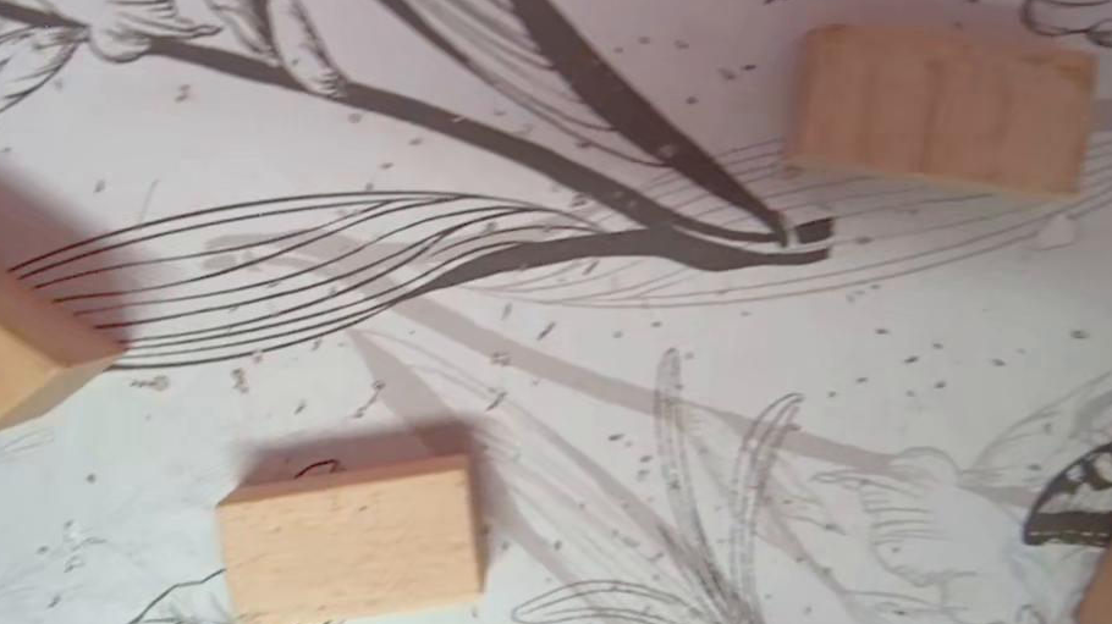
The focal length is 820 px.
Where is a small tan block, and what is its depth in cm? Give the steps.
Pixel: (342, 546)
Endpoints: (227, 563), (476, 527)
Size in pixels = sqrt((476 - 227)**2 + (563 - 527)**2) = 252 px
True size ~ 5.9 cm
Distance from the camera = focal length * true size / size in pixels = 820 * 5.9 / 252 = 19.2 cm
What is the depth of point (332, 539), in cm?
19.0
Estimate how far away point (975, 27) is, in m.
0.194
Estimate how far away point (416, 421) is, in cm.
20.3
